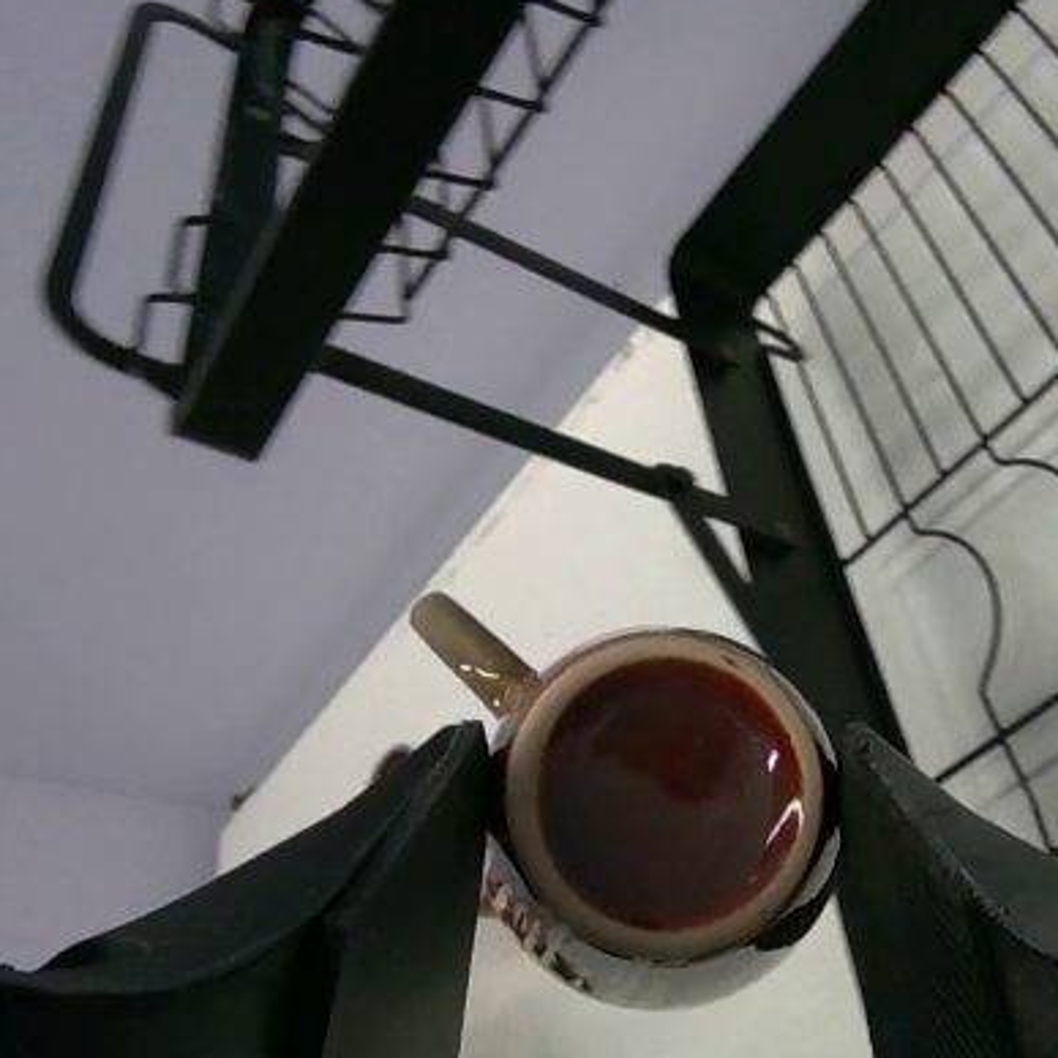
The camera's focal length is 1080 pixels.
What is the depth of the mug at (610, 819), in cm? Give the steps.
True span ≈ 4.7 cm
Edge pixels: (585, 991), (639, 629)
Span in pixels = √((639 - 585)² + (991 - 629)²) = 366 px
Depth = focal length · true span / span in pixels = 1080 · 4.7 / 366 = 13.9 cm
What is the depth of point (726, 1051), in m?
0.394
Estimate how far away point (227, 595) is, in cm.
78.2
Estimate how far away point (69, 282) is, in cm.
22.3
